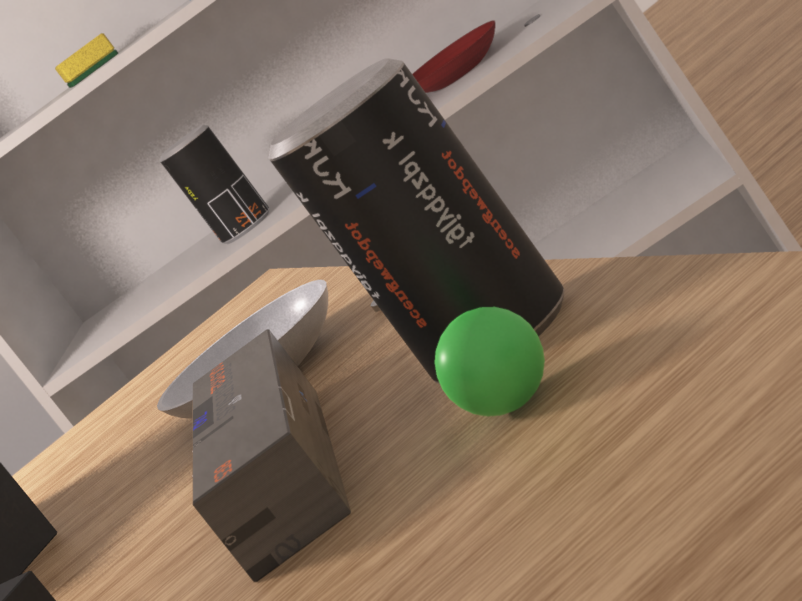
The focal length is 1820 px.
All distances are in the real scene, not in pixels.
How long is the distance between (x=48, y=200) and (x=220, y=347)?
1.24 metres

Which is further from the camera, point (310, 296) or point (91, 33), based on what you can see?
point (91, 33)

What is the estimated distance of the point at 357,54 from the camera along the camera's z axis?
2144 millimetres

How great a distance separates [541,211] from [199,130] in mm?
447

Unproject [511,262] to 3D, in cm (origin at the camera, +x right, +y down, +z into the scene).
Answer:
(4.4, -1.5, 71.9)

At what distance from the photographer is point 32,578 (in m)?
0.79

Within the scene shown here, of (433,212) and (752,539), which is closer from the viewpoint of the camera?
(752,539)

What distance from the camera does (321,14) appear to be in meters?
2.13

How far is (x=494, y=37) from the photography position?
6.875 feet

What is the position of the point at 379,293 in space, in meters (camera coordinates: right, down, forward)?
(-0.008, -0.003, 0.726)

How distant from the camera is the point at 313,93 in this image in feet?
7.08

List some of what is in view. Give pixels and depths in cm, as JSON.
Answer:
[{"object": "box", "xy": [263, 457], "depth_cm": 67.5}]

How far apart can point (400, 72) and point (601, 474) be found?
21.6cm

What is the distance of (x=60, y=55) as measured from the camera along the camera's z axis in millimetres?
2146

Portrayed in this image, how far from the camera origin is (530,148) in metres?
2.17

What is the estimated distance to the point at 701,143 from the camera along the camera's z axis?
2.11m

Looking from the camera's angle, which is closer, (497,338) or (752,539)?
(752,539)

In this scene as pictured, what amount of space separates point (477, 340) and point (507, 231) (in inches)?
3.50
